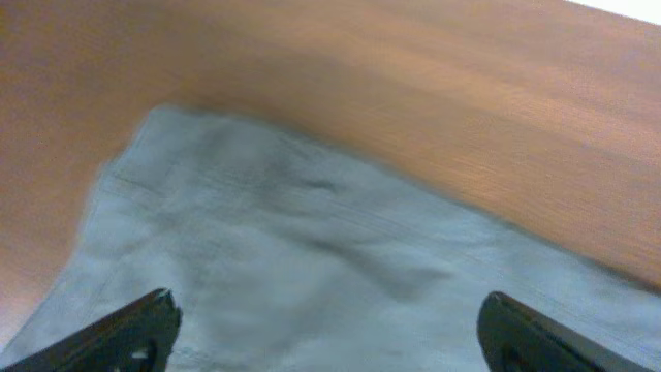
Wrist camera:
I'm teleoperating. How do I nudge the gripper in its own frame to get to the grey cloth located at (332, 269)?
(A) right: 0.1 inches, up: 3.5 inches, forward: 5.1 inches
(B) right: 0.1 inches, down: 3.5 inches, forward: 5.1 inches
(B)
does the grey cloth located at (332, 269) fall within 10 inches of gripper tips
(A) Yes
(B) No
(A)
